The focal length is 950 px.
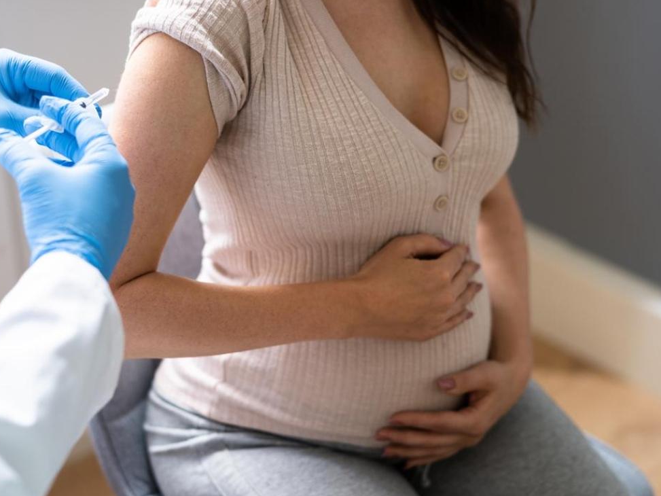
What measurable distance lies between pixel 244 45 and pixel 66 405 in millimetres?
477

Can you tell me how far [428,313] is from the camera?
114 cm

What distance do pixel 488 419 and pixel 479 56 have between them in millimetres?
476

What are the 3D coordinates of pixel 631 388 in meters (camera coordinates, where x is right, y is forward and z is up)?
(0.68, 2.18, -0.32)

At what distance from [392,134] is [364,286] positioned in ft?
0.58

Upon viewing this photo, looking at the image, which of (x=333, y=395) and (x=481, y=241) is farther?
(x=481, y=241)

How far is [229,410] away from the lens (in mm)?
1157

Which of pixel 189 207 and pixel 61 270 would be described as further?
pixel 189 207

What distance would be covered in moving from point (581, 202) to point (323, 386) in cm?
123

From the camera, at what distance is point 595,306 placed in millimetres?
2198

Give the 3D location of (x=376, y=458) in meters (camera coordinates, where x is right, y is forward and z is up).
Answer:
(0.06, 1.20, -0.27)

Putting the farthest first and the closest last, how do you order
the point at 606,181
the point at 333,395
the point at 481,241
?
the point at 606,181
the point at 481,241
the point at 333,395

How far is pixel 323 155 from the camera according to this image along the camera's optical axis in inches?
41.3

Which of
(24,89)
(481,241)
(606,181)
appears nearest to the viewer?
(24,89)

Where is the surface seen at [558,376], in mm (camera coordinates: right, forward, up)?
(526, 2207, -297)

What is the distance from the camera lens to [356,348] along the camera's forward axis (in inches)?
45.6

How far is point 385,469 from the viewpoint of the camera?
1170 millimetres

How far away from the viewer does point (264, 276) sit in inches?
45.4

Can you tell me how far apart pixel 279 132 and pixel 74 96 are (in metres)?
0.23

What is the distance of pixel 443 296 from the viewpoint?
1148mm

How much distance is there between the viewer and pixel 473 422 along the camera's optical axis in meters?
1.20

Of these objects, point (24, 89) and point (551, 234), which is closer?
point (24, 89)

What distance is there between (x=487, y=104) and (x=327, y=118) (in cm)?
26
